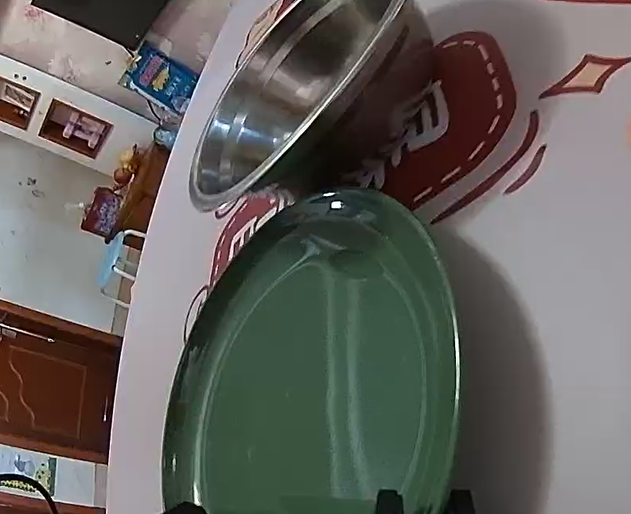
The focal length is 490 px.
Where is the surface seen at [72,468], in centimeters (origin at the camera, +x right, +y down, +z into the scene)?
(-164.5, 121.4, 267.3)

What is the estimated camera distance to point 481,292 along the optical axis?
137mm

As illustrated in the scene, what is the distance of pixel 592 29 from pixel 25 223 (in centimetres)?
380.5

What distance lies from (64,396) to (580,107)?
137.47 inches

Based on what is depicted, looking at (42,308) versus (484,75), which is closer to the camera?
(484,75)

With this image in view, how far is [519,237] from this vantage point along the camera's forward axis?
13.5 centimetres

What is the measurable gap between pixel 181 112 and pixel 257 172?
228.1 centimetres

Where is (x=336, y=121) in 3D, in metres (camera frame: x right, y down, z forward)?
(0.006, -0.048, 0.167)

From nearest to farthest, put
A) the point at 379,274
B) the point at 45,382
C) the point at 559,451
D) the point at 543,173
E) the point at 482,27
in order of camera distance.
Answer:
the point at 559,451
the point at 543,173
the point at 379,274
the point at 482,27
the point at 45,382

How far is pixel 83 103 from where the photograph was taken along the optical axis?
2255 millimetres

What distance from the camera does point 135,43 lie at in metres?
2.06

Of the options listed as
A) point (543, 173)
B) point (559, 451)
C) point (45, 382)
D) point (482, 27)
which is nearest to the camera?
point (559, 451)

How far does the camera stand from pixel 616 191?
0.12m

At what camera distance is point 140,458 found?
31.2 centimetres

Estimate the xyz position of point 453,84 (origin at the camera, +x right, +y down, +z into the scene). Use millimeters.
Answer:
(53, -75, 192)

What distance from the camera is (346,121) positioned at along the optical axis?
170 millimetres

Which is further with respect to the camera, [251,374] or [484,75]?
[251,374]

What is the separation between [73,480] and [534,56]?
3304mm

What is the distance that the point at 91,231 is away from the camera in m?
2.37

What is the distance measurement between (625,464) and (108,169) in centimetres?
287.7

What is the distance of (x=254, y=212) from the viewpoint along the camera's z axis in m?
0.29

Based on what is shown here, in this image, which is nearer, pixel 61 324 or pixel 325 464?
pixel 325 464

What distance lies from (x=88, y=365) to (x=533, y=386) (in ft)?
11.62
